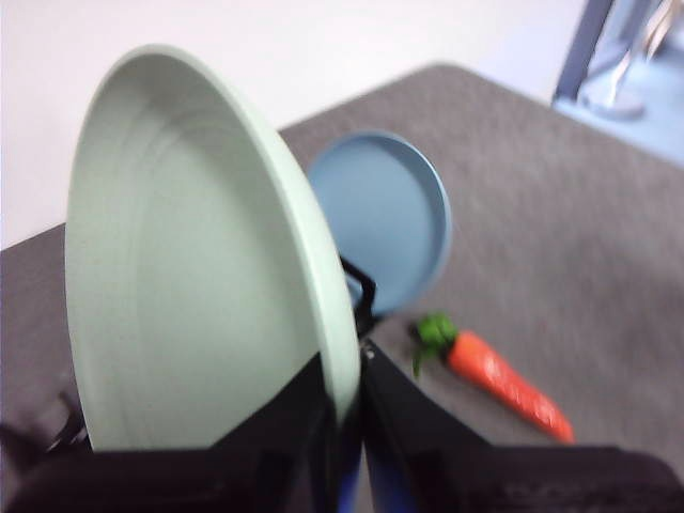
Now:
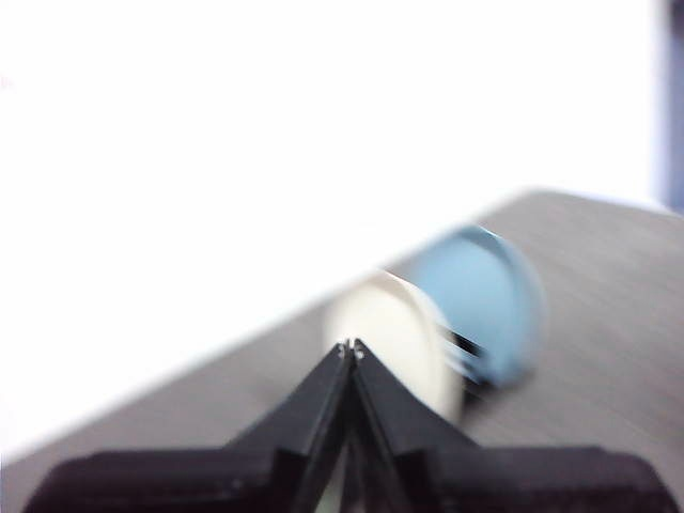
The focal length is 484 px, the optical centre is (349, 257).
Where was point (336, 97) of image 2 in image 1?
out of view
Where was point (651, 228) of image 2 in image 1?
[553, 129]
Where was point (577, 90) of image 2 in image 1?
out of view
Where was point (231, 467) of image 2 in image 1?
on the gripper
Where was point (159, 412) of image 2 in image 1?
out of view
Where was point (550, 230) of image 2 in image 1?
[453, 118]
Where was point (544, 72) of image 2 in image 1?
out of view
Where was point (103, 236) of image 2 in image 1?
out of view
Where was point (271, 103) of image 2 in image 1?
out of view
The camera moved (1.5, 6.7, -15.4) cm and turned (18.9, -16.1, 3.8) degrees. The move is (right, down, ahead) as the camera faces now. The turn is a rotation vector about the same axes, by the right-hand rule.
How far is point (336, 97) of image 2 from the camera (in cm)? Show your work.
Match in image 1: out of view, so can't triangulate
Depth by eye ≈ 85.9 cm
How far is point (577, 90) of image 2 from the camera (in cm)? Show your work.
Match in image 1: out of view, so can't triangulate
Depth by eye ≈ 121.5 cm
